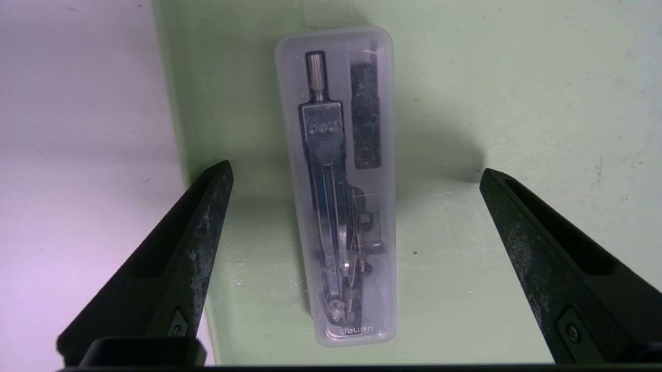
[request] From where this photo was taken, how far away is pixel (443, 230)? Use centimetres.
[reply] Looks like 14.1cm.
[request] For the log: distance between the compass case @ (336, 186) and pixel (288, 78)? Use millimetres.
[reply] Approximately 39mm.
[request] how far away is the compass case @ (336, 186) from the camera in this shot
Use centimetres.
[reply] 11.8cm or so.
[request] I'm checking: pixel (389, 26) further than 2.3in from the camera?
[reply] Yes.
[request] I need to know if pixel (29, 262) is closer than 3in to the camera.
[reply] No.
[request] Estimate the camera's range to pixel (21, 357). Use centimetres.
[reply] Maybe 16.2cm.
